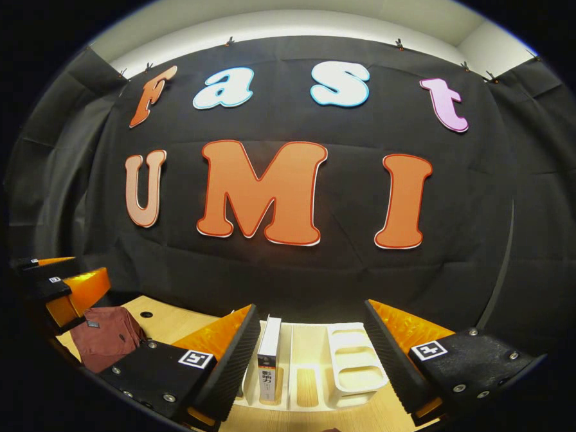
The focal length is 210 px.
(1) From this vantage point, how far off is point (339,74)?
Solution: 51.3 cm.
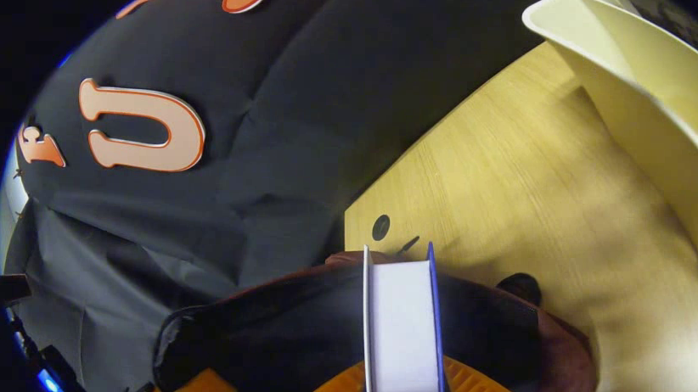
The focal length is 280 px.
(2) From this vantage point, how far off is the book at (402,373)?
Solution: 9.4 cm.
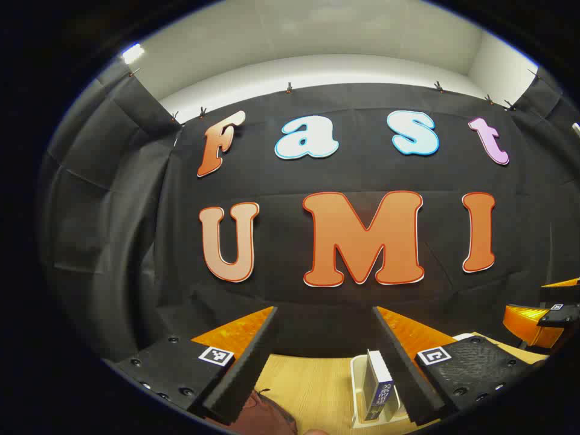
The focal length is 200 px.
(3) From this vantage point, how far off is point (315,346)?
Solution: 56.4 cm.
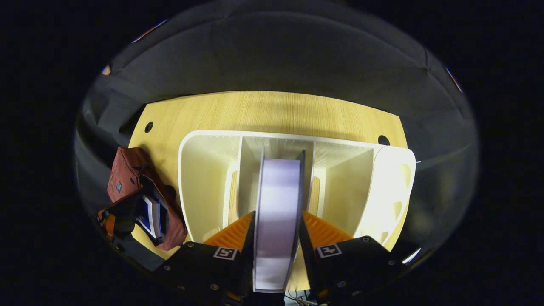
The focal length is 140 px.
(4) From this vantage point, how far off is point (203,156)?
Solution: 19.6 cm.
